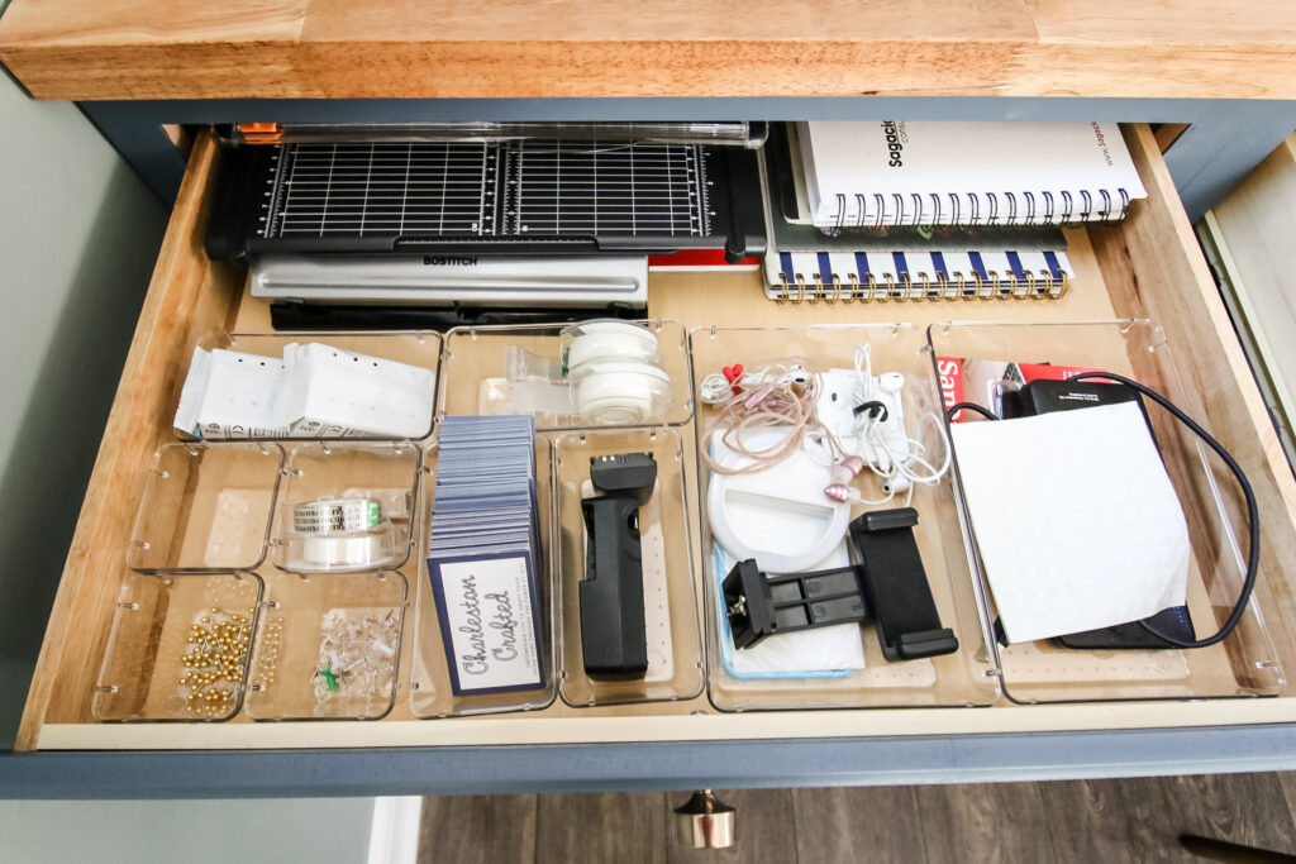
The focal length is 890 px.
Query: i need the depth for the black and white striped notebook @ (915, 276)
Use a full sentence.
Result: Seen from the camera, the black and white striped notebook @ (915, 276) lies at a depth of 60.5 centimeters.
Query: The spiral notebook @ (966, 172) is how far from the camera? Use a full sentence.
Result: The distance between the lens and the spiral notebook @ (966, 172) is 58.1 centimeters.
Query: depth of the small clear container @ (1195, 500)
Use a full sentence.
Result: The small clear container @ (1195, 500) is at a depth of 53.6 centimeters.
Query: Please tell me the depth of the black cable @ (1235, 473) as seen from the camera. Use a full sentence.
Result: From where the picture was taken, the black cable @ (1235, 473) is about 50.9 centimeters away.
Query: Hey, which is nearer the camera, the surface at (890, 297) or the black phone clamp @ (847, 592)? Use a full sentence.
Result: Between the surface at (890, 297) and the black phone clamp @ (847, 592), the one more in the foreground is the black phone clamp @ (847, 592).
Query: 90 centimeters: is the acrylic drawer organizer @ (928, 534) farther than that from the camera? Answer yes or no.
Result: no
